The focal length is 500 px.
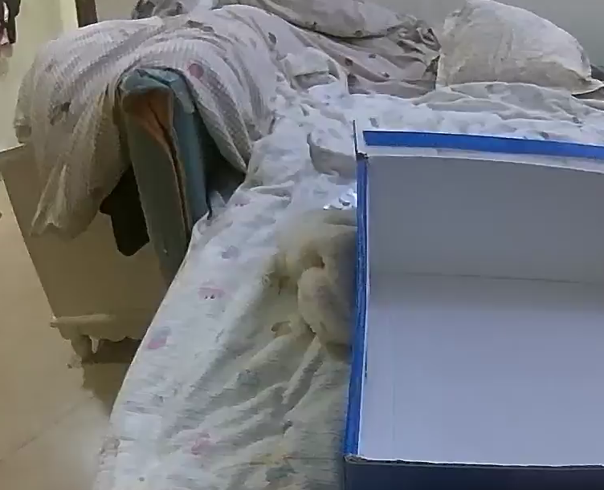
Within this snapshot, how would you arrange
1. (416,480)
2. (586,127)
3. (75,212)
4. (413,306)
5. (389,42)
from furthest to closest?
(389,42) > (586,127) > (75,212) > (413,306) > (416,480)

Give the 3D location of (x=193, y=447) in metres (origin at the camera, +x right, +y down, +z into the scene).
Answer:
(-0.082, 0.144, 0.336)

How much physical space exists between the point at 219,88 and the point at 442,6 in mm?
1301

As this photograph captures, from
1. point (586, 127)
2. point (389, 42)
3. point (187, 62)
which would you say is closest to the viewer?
point (187, 62)

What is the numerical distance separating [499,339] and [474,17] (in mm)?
1124

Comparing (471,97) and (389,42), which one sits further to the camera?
(389,42)

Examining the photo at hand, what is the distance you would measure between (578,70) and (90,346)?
4.766 ft

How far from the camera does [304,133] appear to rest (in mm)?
751

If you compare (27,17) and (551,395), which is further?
(27,17)

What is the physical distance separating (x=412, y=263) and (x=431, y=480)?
23.8cm

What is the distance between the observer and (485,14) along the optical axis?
3.884ft

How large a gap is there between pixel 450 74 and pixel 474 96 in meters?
0.172

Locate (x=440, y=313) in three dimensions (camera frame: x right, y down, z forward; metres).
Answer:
(0.114, 0.055, 0.396)

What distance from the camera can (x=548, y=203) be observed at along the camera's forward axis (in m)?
0.356

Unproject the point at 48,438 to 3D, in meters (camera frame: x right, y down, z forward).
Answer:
(-0.594, 0.403, 0.966)

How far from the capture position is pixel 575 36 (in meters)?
1.583

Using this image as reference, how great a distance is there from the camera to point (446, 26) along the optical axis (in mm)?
1249

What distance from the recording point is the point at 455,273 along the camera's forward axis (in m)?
0.424

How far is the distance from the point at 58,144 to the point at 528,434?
75.9 cm

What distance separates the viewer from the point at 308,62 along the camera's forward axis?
1186 mm

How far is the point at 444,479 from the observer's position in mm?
202

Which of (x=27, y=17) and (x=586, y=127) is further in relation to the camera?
(x=27, y=17)

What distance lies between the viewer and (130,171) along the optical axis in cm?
80.2
